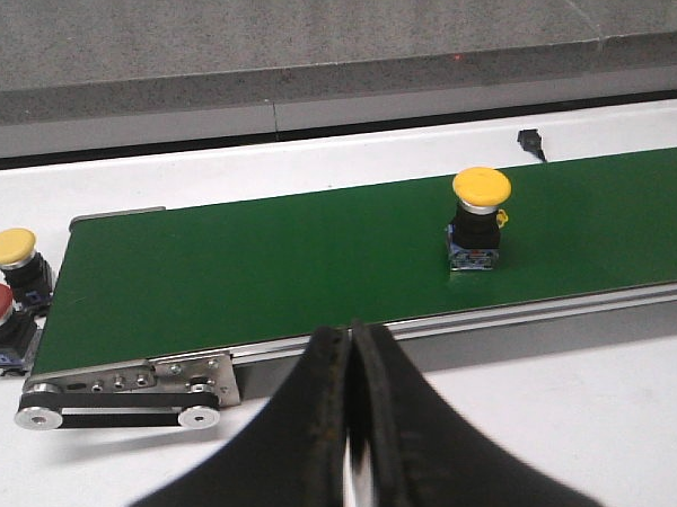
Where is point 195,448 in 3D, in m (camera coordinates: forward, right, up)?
(0.402, -0.101, -0.139)

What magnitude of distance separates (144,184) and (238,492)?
587 mm

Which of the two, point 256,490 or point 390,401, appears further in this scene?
point 390,401

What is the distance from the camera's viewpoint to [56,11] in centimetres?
69.5

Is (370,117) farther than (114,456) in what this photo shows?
Yes

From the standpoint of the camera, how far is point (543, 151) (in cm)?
61.9

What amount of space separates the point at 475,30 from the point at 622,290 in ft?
1.177

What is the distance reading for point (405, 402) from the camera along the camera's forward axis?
8.5cm

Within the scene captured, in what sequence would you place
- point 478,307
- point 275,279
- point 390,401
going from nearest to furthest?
point 390,401, point 478,307, point 275,279

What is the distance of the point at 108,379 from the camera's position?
1.219ft

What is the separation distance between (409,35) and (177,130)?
28.4cm

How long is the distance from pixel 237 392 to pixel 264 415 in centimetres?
34.3

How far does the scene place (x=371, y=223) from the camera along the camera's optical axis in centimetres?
45.4

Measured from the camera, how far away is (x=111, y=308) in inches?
15.88

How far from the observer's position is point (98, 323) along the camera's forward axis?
0.394 metres

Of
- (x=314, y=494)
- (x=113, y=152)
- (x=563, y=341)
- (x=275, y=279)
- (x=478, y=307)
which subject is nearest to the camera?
(x=314, y=494)

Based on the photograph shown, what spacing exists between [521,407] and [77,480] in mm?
318

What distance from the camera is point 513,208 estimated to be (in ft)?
1.499

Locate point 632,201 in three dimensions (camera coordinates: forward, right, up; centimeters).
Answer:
(45.4, 24.2, 4.3)

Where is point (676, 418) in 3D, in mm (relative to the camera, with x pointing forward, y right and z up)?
(403, 244, -119)

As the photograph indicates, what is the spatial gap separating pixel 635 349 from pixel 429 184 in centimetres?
21.3

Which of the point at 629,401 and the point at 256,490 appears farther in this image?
the point at 629,401

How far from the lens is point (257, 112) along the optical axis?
24.59 inches
